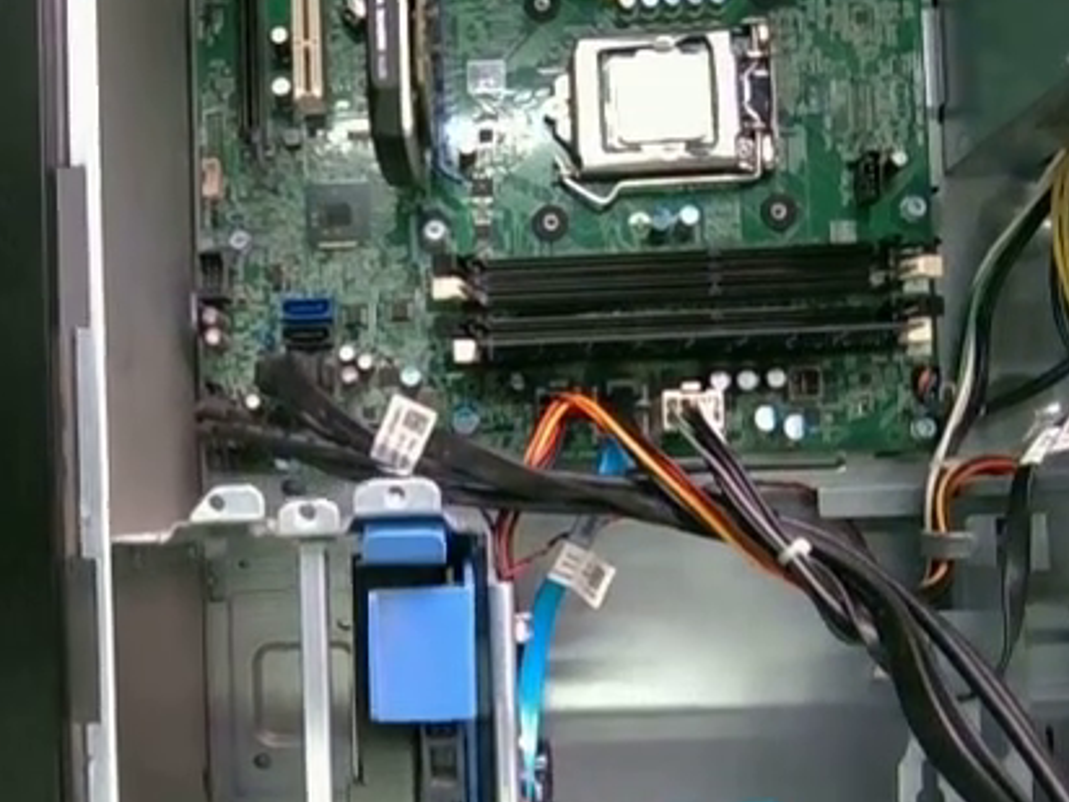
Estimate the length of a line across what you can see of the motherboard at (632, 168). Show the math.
Physical size ≈ 24.1 cm
Endpoints: (198, 168), (930, 168)
Apparent size = 930 - 198 = 732 px
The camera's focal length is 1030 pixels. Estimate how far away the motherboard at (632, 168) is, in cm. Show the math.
Distance from the camera = focal length · physical size / apparent size = 1030 · 24.1 / 732 = 33.9 cm
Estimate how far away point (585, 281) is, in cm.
33.2
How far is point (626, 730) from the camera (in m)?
0.355
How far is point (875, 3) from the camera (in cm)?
33.5
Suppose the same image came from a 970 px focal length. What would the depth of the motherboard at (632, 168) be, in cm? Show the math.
Distance from the camera = focal length · physical size / apparent size = 970 · 24.1 / 732 = 31.9 cm
